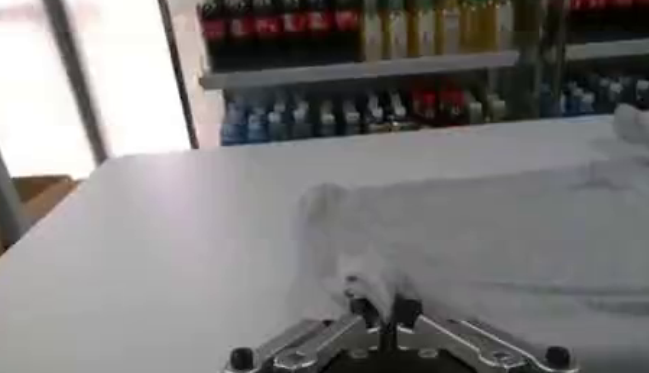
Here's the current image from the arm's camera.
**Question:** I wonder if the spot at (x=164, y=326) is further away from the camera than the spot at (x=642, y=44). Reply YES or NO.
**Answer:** NO

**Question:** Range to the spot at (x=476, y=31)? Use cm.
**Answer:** 129 centimetres

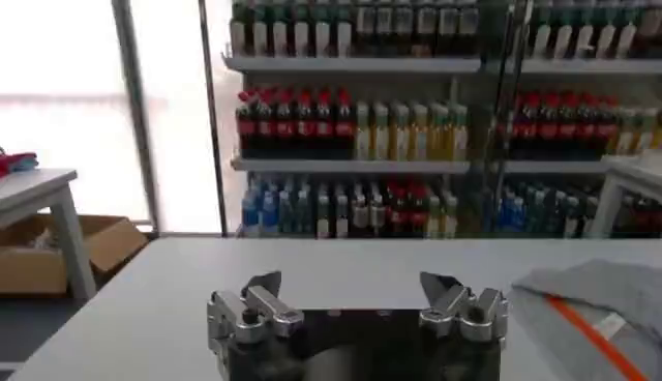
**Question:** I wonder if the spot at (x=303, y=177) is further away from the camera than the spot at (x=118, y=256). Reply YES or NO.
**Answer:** NO

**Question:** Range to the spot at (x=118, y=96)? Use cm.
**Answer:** 183 centimetres

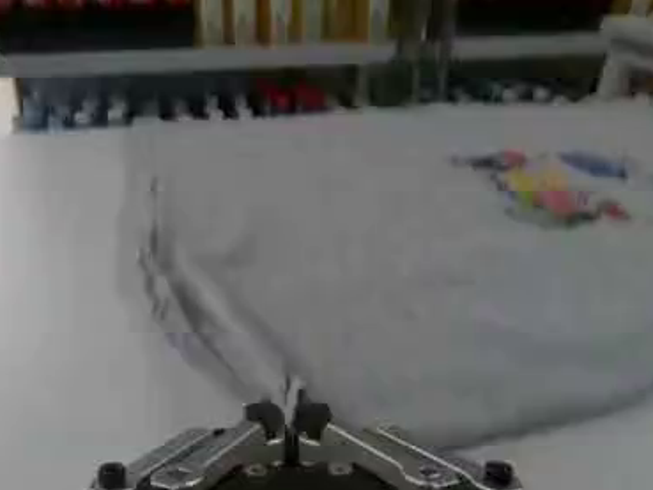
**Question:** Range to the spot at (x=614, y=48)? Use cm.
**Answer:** 128 centimetres

